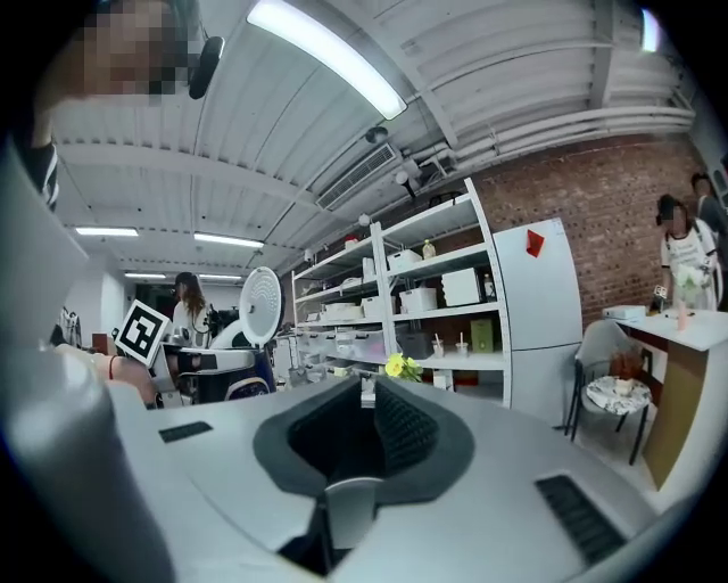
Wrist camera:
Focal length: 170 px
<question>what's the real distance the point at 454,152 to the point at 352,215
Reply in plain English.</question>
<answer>About 5.2 feet.</answer>
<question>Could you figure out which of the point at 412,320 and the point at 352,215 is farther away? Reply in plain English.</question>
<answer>the point at 352,215</answer>
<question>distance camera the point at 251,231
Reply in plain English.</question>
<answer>About 9.3 feet from the camera.</answer>
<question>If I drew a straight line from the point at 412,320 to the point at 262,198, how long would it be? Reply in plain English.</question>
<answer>~8.7 feet</answer>
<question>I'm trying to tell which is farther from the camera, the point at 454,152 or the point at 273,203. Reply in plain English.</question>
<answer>the point at 273,203</answer>
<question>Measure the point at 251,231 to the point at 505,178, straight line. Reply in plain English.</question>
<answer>Looks like 13.1 feet.</answer>
